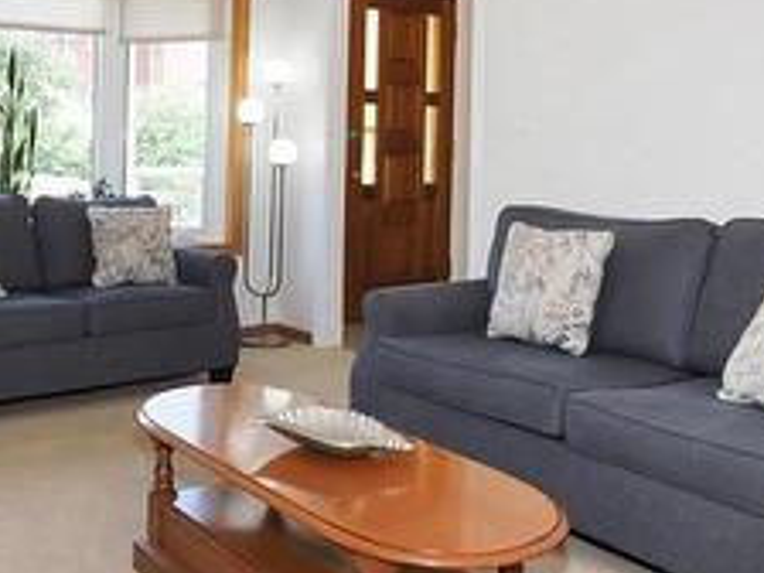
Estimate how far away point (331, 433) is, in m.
2.281
